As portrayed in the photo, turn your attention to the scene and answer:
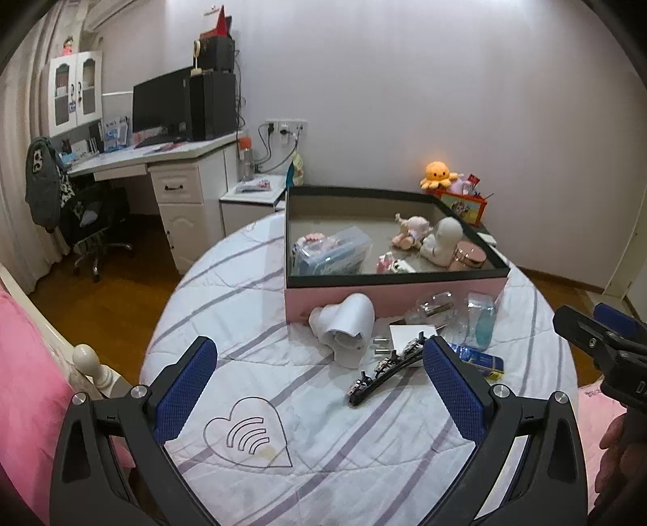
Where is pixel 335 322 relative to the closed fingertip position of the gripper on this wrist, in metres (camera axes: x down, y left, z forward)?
(0.011, -0.015, 0.068)

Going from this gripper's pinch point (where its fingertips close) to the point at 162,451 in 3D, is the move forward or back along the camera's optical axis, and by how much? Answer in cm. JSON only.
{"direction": "back", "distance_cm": 9.1}

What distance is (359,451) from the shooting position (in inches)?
5.79

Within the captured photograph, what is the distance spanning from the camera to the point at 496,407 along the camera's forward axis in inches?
2.12

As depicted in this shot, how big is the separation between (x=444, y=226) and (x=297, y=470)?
326mm

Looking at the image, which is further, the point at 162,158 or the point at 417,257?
the point at 162,158

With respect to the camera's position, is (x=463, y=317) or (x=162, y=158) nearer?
(x=463, y=317)

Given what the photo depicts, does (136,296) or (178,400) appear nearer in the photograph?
(178,400)

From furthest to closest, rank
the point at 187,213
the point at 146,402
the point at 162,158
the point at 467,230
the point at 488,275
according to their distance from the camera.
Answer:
1. the point at 187,213
2. the point at 162,158
3. the point at 467,230
4. the point at 488,275
5. the point at 146,402

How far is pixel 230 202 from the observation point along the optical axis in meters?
1.176

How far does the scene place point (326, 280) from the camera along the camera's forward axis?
22.5 centimetres

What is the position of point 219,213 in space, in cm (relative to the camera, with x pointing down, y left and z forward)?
(-27.4, 51.0, 120.9)

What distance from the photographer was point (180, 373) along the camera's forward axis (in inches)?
2.92

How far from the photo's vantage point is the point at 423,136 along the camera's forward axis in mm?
1171

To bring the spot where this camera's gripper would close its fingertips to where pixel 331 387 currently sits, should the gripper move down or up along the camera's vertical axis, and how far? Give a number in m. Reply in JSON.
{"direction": "down", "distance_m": 0.067}

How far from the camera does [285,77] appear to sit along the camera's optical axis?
1082 millimetres

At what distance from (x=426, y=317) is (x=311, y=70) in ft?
4.522

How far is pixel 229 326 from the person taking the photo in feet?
0.770

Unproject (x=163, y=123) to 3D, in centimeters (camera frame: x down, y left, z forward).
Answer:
(-88.7, 95.0, 113.8)

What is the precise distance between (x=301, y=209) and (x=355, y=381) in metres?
0.301

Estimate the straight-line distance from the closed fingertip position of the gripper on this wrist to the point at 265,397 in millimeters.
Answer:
97

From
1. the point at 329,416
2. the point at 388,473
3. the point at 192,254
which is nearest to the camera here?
the point at 388,473

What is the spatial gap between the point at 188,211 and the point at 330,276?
1.088 metres

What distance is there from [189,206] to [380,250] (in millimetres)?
1017

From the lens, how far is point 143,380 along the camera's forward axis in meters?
0.185

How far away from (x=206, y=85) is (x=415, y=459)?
54.68 inches

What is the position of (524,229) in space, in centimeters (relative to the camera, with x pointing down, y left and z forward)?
(-27.0, -150.0, 133.0)
